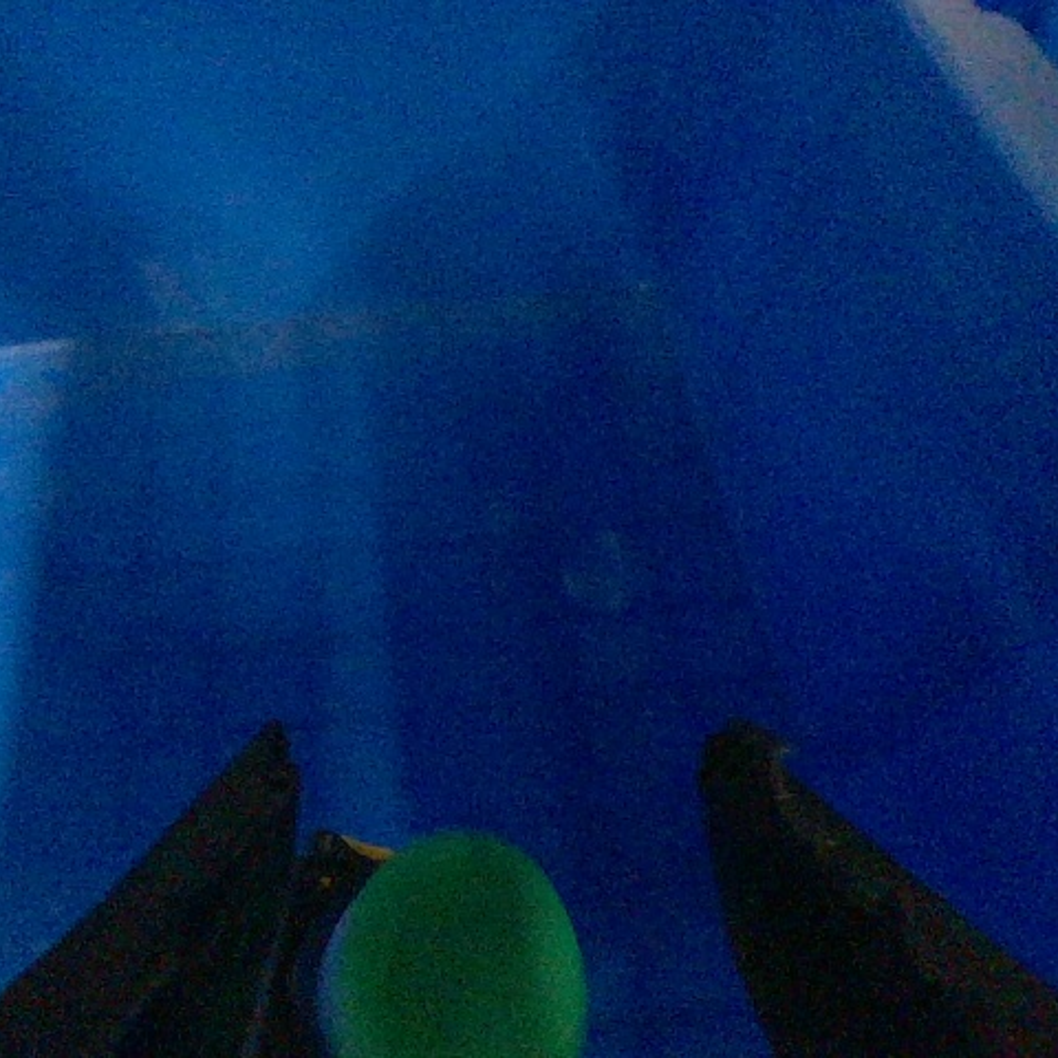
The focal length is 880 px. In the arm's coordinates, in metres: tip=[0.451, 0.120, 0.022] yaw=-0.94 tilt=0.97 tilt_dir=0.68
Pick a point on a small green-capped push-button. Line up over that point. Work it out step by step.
Small green-capped push-button: at (450, 966)
Going straight down, the gripper lands at: (491, 875)
Error right in the picture ≈ -0.004 m
Error up in the picture ≈ -0.023 m
Picture right, in the arm's axes = (cos(yaw), sin(yaw)) = (cos(-0.94), sin(-0.94)) = (0.590, -0.808)
Picture up, in the arm's axes = (-sin(yaw), cos(yaw)) = (0.808, 0.590)
Move = error right × picture right + error up × picture up = -0.004 × (0.590, -0.808) + (-0.023) × (0.808, 0.590) = (-0.021, -0.010) m
New position = tip + move = (0.451, 0.120) + (-0.021, -0.010) = (0.430, 0.110) m
Distance to move = √((-0.021)² + (-0.010)²) = 0.023 m
Lined up before the move (within 0.02 m)? 0.023 ≥ 0.02, so no
